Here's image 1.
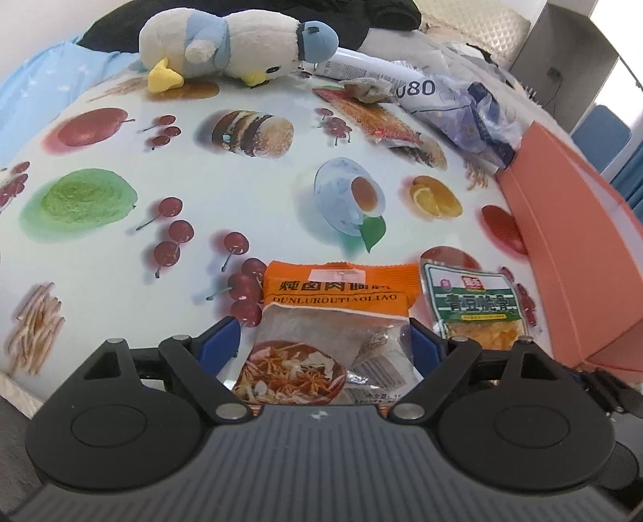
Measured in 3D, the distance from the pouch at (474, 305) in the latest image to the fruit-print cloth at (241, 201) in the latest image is 0.21 metres.
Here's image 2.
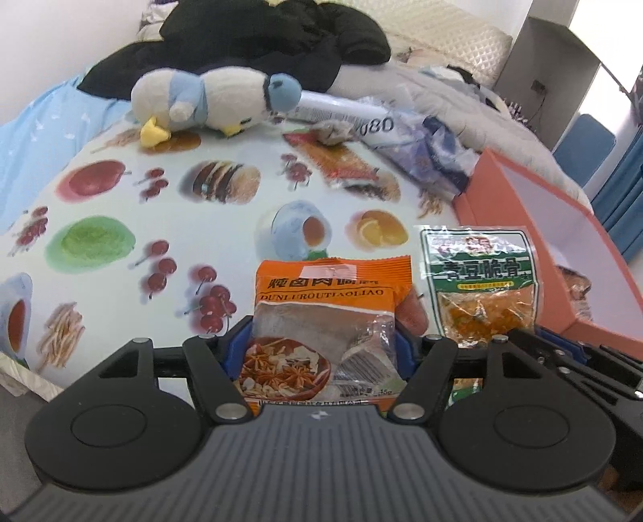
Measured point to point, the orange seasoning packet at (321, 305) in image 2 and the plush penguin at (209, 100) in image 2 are 0.38 metres apart.
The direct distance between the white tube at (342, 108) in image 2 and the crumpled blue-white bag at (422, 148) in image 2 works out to 0.18 metres.
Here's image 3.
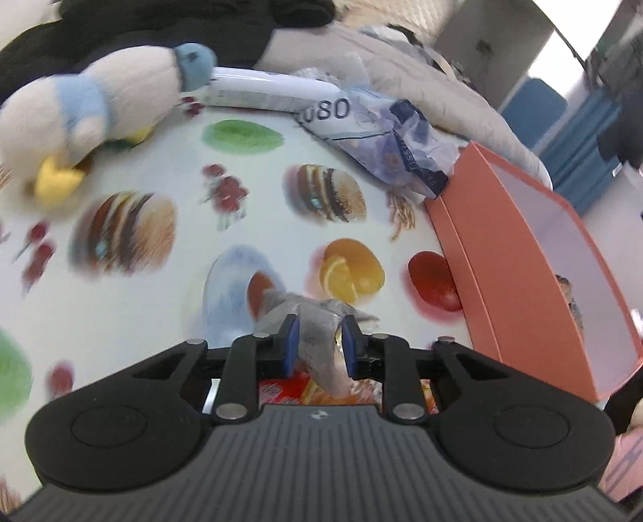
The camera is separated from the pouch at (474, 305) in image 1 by 0.22 metres.
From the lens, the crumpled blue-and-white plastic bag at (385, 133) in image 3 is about 0.35 metres away.
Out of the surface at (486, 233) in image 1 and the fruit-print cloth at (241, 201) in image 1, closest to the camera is the fruit-print cloth at (241, 201) in image 1.
